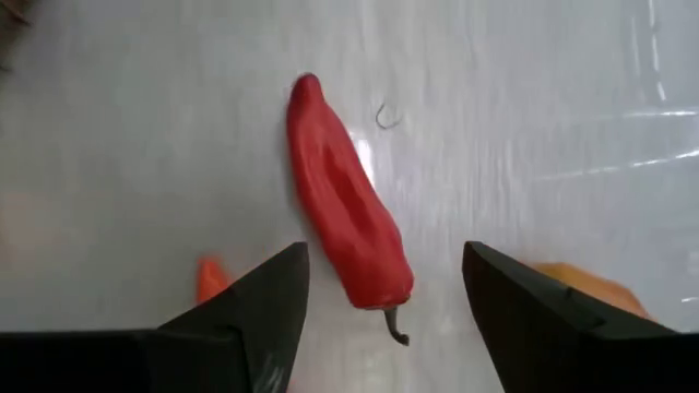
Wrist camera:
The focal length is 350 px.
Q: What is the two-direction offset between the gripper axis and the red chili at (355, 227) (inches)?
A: 0.4 in left, then 1.1 in down.
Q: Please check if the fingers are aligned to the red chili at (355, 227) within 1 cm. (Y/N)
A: N.
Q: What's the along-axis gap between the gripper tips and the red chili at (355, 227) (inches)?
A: 3.2 in.
